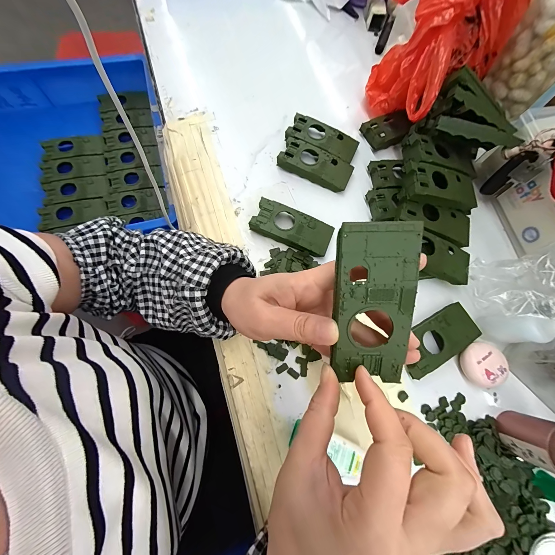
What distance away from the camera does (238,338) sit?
28.2 cm

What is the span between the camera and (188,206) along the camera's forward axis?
0.324 metres

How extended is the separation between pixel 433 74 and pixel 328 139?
0.136m

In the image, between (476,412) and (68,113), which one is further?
(68,113)

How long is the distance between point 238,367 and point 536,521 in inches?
13.45

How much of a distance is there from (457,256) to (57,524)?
16.96 inches

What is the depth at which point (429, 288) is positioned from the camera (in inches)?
12.26

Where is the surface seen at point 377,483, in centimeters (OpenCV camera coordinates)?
(4.7, 9.6, 11.0)

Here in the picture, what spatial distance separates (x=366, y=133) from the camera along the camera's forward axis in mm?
368

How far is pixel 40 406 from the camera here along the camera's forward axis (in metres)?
0.159

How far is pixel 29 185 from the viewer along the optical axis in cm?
58.0

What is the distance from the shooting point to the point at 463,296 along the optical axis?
303mm

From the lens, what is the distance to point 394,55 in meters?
0.349

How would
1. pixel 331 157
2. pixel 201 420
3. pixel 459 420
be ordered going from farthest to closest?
1. pixel 201 420
2. pixel 331 157
3. pixel 459 420

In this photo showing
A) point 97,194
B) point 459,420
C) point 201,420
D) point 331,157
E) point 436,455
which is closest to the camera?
point 436,455

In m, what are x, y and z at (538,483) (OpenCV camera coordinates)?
(0.275, 0.217, 0.250)

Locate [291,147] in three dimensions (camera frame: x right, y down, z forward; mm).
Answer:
(21, -185, 339)

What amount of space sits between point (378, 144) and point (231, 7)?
46.5cm

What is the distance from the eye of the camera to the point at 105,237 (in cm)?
26.8

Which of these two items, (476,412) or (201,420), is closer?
(476,412)

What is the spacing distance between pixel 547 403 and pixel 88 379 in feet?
1.566

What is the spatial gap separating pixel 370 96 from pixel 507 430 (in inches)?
18.44

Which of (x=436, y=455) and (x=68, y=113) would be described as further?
(x=68, y=113)
